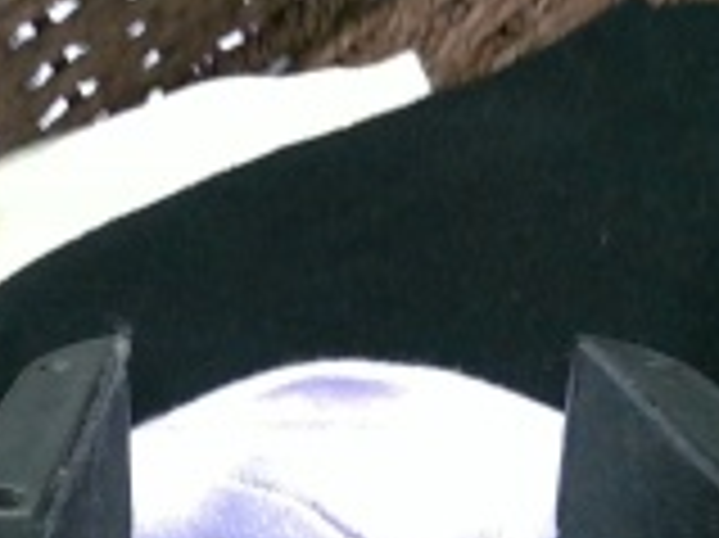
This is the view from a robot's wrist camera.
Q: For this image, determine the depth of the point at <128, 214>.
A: It's roughly 6.0 in from the lens.
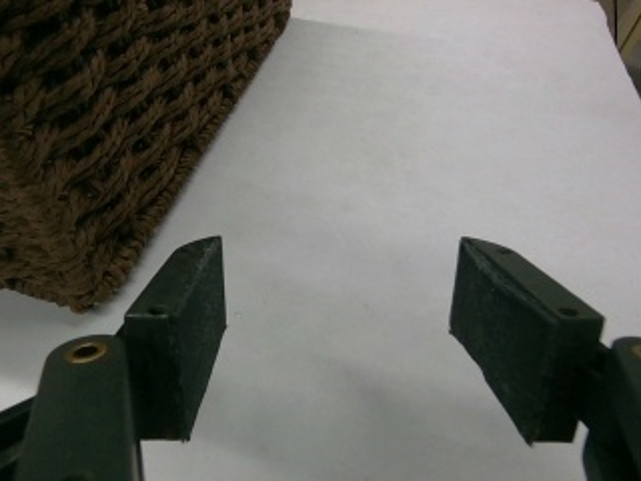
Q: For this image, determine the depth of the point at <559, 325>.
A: It's roughly 2.6 in from the lens.
